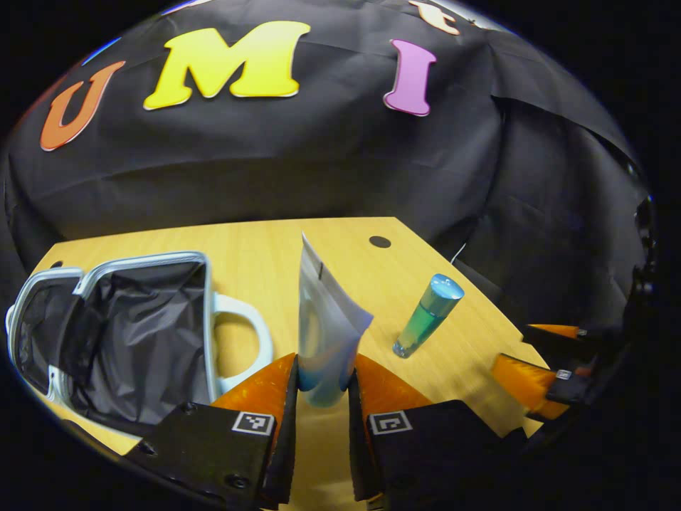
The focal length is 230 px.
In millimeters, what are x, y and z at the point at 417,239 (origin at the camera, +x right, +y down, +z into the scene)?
(198, -47, 556)

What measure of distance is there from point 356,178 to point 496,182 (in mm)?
486

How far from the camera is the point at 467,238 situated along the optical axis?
2.490 feet

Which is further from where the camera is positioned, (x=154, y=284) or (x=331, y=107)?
(x=331, y=107)

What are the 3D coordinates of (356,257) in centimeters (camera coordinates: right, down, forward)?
(3.1, 0.6, 44.4)

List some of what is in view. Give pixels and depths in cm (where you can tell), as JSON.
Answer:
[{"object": "small pale suitcase", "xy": [115, 334]}, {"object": "blue cap", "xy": [442, 291], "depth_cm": 18.3}, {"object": "wooden table", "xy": [272, 262], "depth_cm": 39.4}, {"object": "whitish tube", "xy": [325, 327], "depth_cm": 9.5}]

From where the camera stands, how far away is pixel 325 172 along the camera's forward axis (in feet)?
1.64

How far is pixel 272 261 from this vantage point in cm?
39.6

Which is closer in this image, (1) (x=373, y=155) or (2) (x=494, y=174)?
(1) (x=373, y=155)

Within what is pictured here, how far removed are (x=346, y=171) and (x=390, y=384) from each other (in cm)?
52.1

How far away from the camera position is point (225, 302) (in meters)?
0.26

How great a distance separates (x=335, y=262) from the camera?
422 millimetres

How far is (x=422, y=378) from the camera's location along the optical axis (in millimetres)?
233

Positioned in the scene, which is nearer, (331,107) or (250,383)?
(250,383)

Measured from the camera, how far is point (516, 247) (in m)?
0.58

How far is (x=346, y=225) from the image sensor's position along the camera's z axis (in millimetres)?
560

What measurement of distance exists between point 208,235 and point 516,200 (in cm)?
86.4

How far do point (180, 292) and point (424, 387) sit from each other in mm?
367
